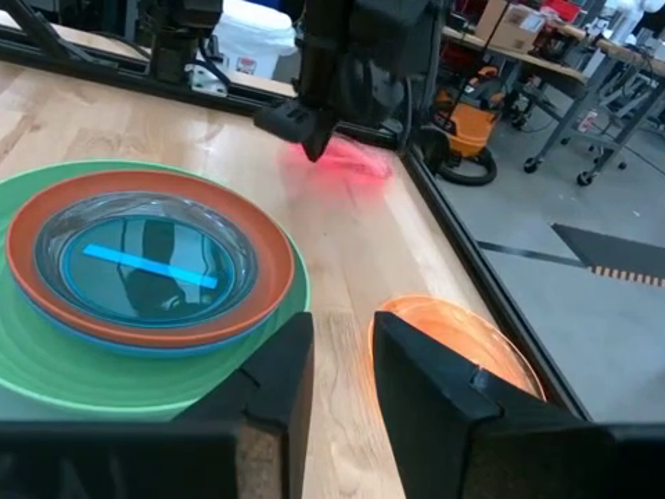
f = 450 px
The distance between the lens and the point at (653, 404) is 1.89 m.
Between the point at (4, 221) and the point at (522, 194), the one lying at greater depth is the point at (522, 194).
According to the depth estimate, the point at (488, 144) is 3.70 m from the camera.
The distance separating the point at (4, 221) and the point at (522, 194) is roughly 3.24 m.
